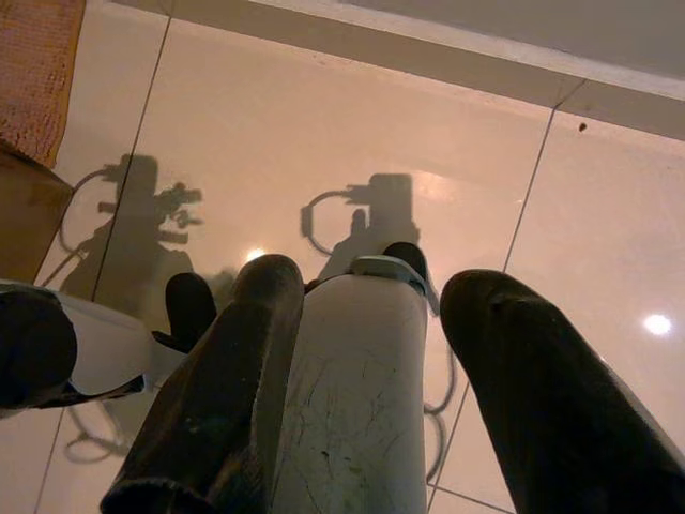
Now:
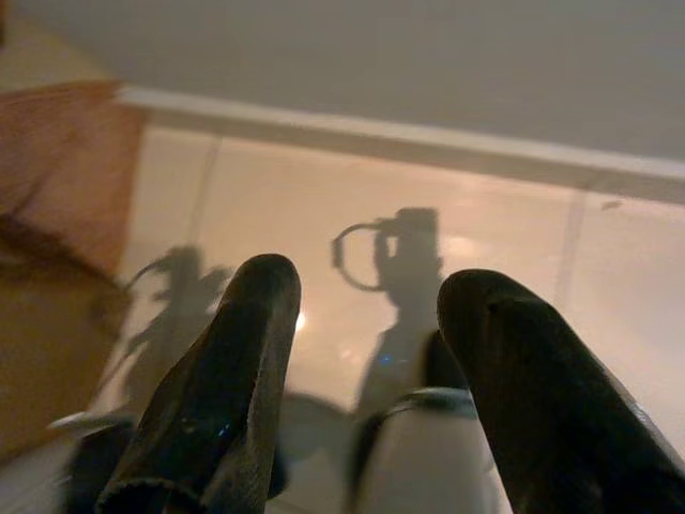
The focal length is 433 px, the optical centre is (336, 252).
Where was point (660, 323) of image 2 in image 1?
[609, 247]
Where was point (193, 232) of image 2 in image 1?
[142, 128]
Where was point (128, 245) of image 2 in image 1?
[68, 134]
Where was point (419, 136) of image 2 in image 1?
[391, 26]
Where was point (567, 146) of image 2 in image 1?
[544, 48]
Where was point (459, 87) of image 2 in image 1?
out of view
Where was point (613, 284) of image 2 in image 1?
[570, 206]
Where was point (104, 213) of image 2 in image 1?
[39, 96]
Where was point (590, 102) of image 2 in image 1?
out of view
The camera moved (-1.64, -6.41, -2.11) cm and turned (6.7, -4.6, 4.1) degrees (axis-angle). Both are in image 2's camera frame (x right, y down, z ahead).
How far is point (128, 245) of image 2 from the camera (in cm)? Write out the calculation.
In image 1: (68, 134)
Lens distortion: small
Corrected for the turn = (68, 134) rotated by (-6.7, 4.6, -4.1) degrees = (114, 208)
Disparity in y = 208 - 245 = -37 px
Pixels from centre = 208 - 252 = -44 px
Depth = (focal length × move down - pixels from centre × move ahead) / disparity = (433 × (-6.41) - (-44) × (-2.11)) / (-37) = (-2775.53 - 92.84) / (-37) = -2868.37 / (-37) = 77.5 cm
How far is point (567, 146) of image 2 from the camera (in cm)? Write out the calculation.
In image 1: (544, 48)
Lens distortion: small
Corrected for the turn = (544, 48) rotated by (-6.7, 4.6, -4.1) degrees = (563, 85)
Disparity in y = 85 - 146 = -61 px
Pixels from centre = 85 - 252 = -167 px
Depth = (focal length × move down - pixels from centre × move ahead) / disparity = (433 × (-6.41) - (-167) × (-2.11)) / (-61) = (-2775.53 - 352.37) / (-61) = -3127.9 / (-61) = 51.3 cm
